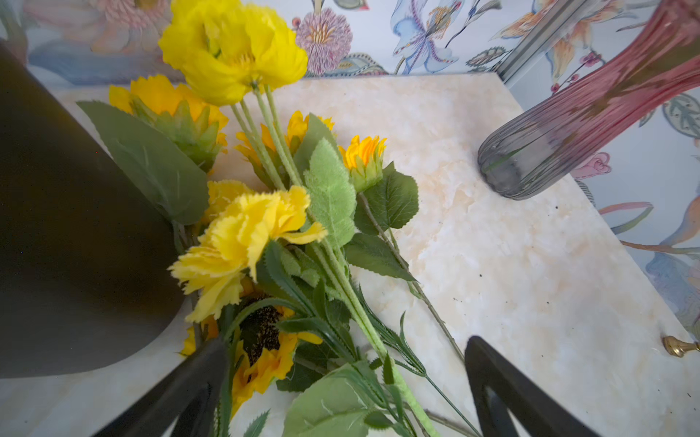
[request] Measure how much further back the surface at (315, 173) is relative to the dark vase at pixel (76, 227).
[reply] 6.3 cm.
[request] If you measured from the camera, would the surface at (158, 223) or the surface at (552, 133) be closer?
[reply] The surface at (158, 223).
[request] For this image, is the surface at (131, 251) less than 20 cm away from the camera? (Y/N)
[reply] Y.
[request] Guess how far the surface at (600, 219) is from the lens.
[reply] 42.2 cm.
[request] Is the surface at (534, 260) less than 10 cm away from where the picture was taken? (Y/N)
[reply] N.
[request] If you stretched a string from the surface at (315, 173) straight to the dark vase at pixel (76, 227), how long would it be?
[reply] 9.9 cm.
